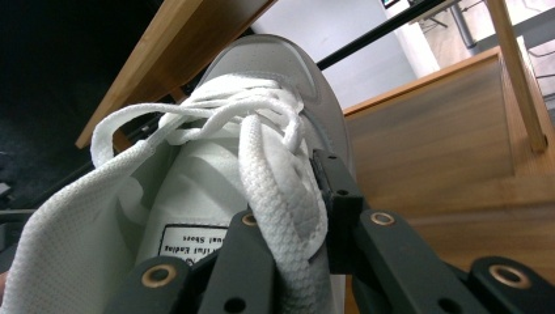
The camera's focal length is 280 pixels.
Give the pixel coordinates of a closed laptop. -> The camera can't see the closed laptop from here.
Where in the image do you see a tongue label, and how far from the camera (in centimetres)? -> (x=190, y=242), 10 cm
